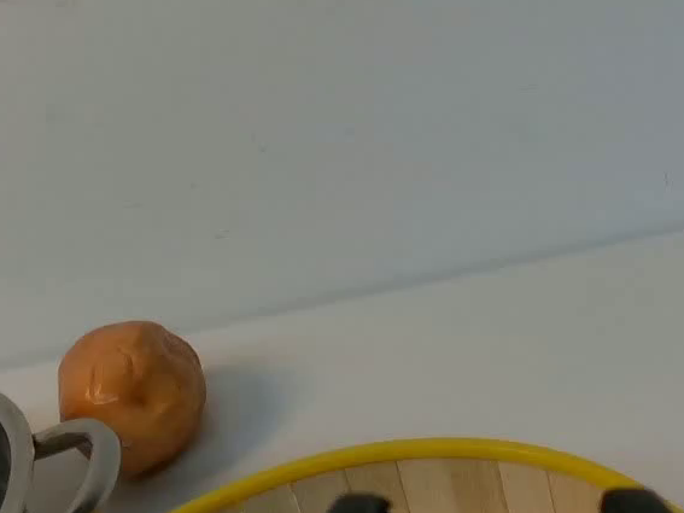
the spot at (297, 471) distance from viewpoint: 38.3 cm
the spot at (62, 312) depth estimate: 64.1 cm
distant one of the spot at (218, 257), the spot at (588, 389): the spot at (218, 257)
the spot at (619, 106) distance from lens: 57.3 cm
the spot at (297, 471) → the spot at (619, 106) length: 29.4 cm
